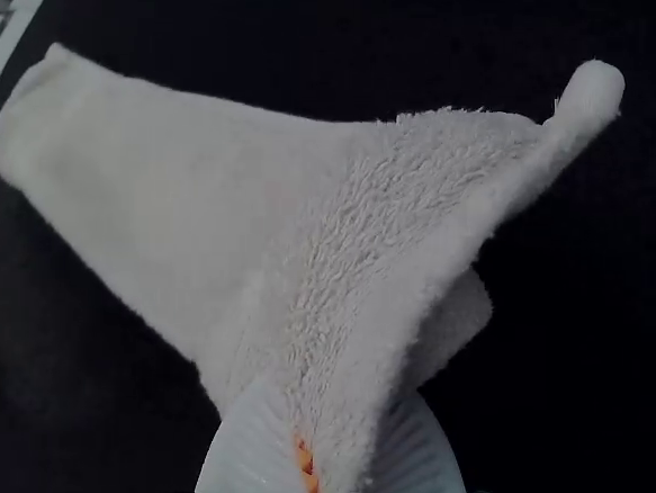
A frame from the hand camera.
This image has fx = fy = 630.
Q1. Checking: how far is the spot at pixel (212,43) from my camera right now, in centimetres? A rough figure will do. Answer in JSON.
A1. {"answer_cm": 32}

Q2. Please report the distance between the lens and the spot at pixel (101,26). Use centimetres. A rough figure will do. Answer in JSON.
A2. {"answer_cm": 41}

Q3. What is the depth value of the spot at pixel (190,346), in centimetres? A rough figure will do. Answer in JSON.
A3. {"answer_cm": 25}

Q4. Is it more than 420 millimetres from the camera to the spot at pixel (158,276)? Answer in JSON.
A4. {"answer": false}

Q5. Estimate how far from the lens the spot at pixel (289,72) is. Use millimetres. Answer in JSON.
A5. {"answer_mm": 275}

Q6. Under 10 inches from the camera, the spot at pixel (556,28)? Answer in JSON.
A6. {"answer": true}

